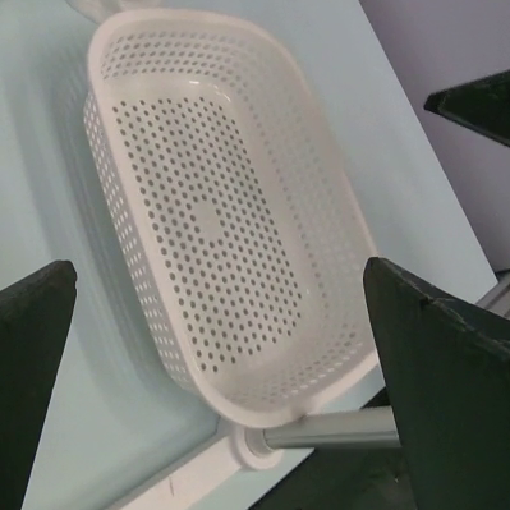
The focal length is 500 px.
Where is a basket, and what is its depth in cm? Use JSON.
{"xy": [247, 244], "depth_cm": 51.3}
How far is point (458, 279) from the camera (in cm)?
71.3
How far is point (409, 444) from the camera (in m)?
0.115
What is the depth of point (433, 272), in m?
0.686
